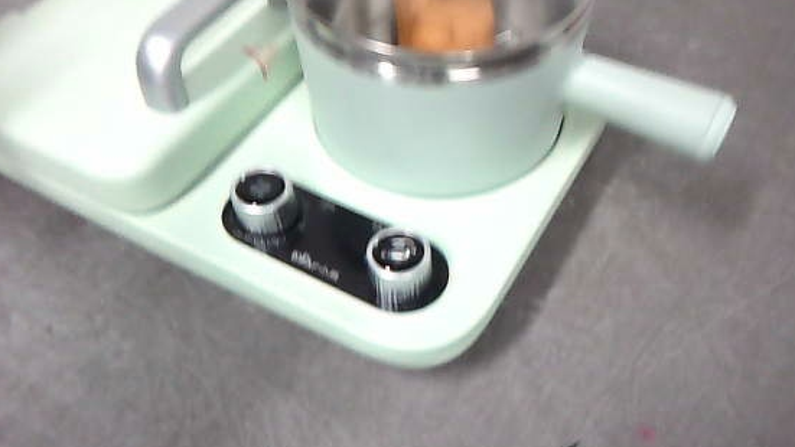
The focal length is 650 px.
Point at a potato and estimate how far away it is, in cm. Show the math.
Location: (445, 12)
Opposite edges: (396, 13), (494, 13)
Apparent size = 494 − 396 = 98 px
Actual size ≈ 5.4 cm
Distance = focal length × actual size ÷ apparent size = 650 × 5.4 ÷ 98 = 35.8 cm
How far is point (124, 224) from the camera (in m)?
0.37
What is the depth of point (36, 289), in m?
0.41
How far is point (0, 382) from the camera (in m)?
0.37
